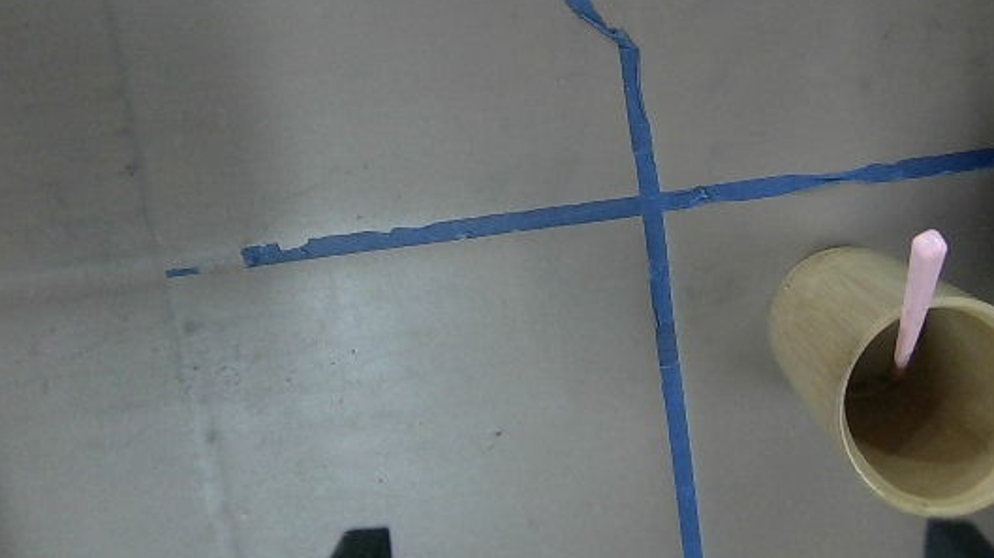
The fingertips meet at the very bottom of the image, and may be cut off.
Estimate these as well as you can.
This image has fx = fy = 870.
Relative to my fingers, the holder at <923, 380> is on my right.
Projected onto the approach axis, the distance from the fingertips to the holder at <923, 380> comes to 24.9 cm.
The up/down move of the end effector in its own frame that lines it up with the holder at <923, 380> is 3.7 cm down.
